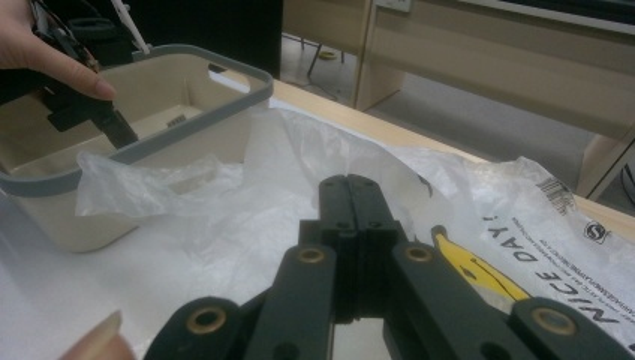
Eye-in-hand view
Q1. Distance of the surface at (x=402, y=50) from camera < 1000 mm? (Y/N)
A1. N

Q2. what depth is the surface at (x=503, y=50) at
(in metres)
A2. 1.35 m from the camera.

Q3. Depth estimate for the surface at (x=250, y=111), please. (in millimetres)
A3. Roughly 360 mm.

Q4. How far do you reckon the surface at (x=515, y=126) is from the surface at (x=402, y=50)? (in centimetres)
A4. It's about 102 cm.

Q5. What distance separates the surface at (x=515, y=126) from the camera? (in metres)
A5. I'd say 2.07 m.

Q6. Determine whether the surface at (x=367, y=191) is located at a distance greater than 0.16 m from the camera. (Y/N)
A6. N

